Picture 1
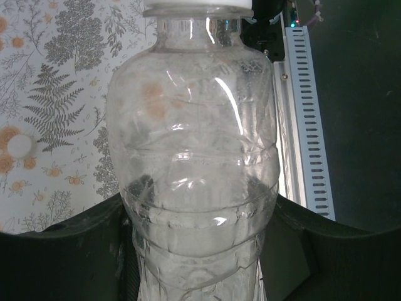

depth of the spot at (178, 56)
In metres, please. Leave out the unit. 0.089
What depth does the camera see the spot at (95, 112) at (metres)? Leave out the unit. 0.398
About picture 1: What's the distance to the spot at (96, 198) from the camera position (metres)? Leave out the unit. 0.366
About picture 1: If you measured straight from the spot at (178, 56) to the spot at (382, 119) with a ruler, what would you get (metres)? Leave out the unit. 0.441
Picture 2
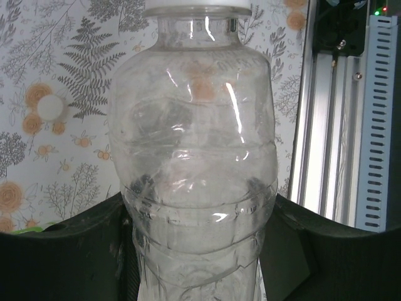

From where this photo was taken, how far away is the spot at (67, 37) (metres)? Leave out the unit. 0.365
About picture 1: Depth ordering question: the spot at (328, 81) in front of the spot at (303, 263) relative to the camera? No
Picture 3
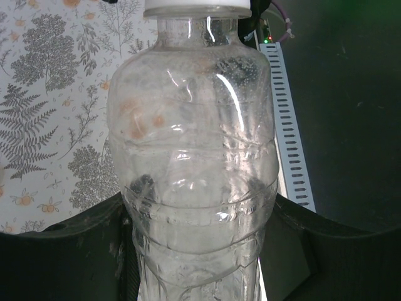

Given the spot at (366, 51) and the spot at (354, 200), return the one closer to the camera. spot at (354, 200)
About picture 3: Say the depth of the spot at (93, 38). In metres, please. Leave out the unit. 0.427
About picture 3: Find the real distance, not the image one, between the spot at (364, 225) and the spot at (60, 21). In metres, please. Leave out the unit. 0.611
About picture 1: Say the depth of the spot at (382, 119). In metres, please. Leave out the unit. 0.402
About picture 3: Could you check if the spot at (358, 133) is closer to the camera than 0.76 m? Yes
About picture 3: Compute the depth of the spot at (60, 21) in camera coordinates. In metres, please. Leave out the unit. 0.431
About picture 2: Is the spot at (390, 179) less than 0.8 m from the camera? Yes
